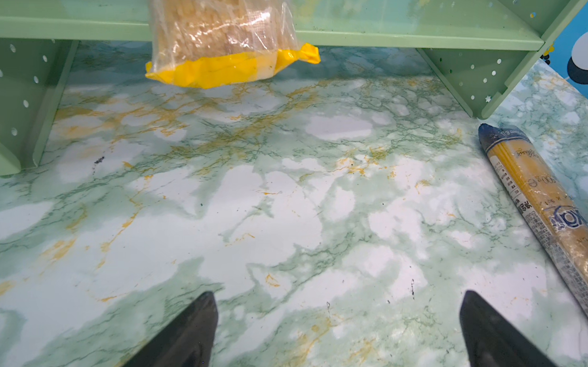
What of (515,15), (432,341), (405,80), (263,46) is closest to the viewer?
(263,46)

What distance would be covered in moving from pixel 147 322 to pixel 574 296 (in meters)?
0.363

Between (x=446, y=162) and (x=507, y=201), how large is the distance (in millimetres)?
78

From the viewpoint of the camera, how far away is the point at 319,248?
0.770 ft

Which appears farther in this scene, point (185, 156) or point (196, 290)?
point (185, 156)

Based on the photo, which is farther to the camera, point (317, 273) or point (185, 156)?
point (185, 156)

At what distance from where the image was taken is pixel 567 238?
0.224 metres

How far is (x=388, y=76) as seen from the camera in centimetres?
37.6

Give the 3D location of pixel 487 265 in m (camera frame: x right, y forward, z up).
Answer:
(0.185, 0.238, -0.074)

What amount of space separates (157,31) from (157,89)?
8.56 inches

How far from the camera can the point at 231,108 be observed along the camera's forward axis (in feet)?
1.003

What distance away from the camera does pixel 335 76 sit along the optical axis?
35.9 cm

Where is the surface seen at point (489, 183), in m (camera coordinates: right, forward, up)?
(0.235, 0.289, -0.001)

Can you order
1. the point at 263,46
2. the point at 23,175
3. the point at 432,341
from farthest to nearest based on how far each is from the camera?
the point at 23,175 → the point at 432,341 → the point at 263,46

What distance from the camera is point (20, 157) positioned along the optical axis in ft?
0.798

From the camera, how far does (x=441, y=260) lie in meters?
0.237

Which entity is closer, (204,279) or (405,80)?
(204,279)

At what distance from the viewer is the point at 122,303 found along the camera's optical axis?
20.6cm

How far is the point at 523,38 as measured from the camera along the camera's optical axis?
0.234 metres

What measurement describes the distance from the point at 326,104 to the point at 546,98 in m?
0.427

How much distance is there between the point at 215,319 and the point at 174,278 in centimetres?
12.2

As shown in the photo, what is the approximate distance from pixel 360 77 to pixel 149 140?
27.0 cm

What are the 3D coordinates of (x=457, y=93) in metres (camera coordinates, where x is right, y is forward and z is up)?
(0.255, 0.370, 0.131)
